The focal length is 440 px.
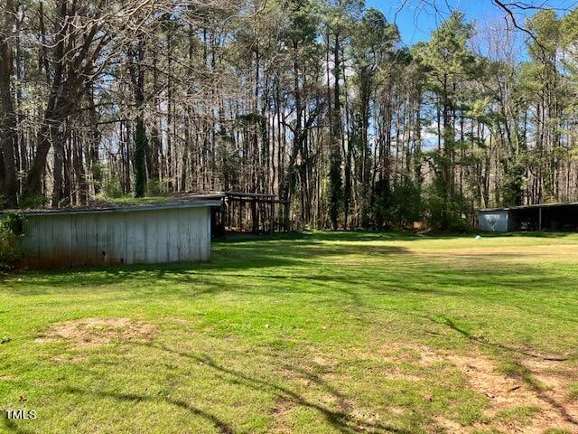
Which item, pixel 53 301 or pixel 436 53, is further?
pixel 436 53

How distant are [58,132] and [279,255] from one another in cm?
753

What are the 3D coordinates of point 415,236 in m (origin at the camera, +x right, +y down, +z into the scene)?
(8.27, 1.27, 28.41)

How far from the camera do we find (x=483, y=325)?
5270mm

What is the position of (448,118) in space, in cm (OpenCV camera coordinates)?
(1285, -790, 3512)

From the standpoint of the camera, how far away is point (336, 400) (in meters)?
3.20

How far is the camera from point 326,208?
35.0 meters

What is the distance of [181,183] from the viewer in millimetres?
30062

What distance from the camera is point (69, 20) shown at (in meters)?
9.02

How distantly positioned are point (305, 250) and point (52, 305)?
464 inches

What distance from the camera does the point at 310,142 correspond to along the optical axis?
1377 inches

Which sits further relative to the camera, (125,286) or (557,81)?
(557,81)

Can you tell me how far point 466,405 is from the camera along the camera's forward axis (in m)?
3.19

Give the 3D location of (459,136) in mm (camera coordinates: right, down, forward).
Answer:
(14094, -6692, 36062)

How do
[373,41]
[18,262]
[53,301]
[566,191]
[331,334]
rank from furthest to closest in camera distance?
[566,191]
[373,41]
[18,262]
[53,301]
[331,334]

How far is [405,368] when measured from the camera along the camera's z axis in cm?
388

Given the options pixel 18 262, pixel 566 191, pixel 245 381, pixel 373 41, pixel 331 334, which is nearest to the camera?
pixel 245 381

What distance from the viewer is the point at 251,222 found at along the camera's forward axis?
33.1 metres

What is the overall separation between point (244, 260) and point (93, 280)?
15.5 ft

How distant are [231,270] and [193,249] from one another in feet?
7.20

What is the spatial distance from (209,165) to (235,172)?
1830 millimetres

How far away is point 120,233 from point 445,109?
30662 millimetres
